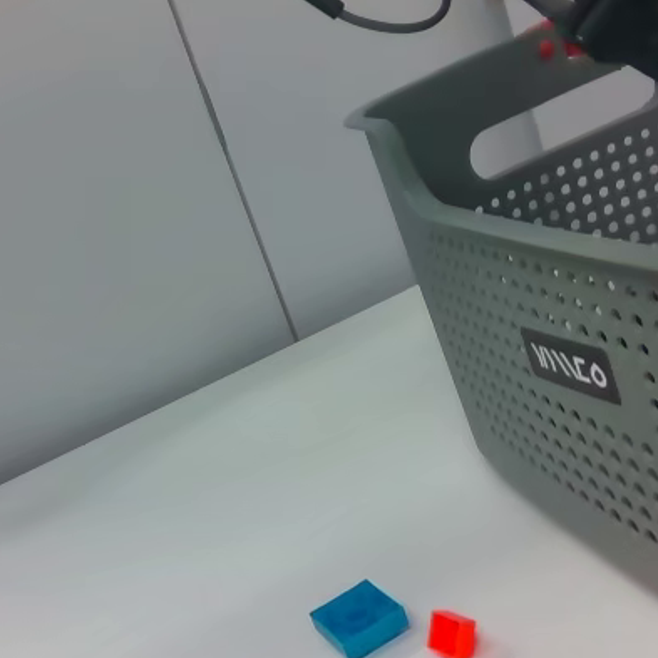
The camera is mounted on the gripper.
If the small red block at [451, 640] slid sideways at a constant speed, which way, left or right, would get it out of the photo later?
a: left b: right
a: left

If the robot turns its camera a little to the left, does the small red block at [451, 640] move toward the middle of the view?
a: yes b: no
b: no

